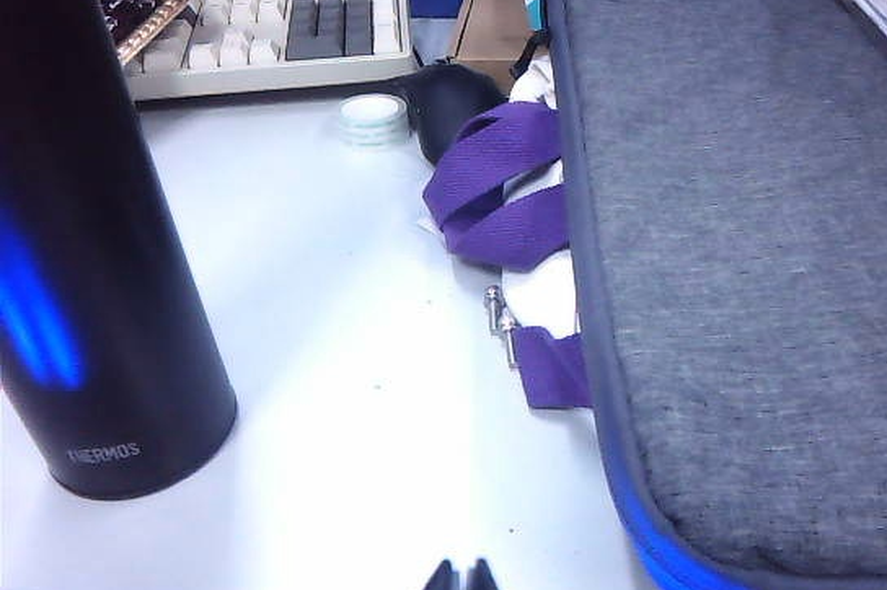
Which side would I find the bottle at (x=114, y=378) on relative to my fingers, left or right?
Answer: Left.
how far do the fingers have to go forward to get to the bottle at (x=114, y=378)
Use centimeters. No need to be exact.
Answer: Roughly 12 centimeters.
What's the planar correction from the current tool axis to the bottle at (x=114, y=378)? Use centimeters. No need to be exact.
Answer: 13 centimeters left, 7 centimeters down.
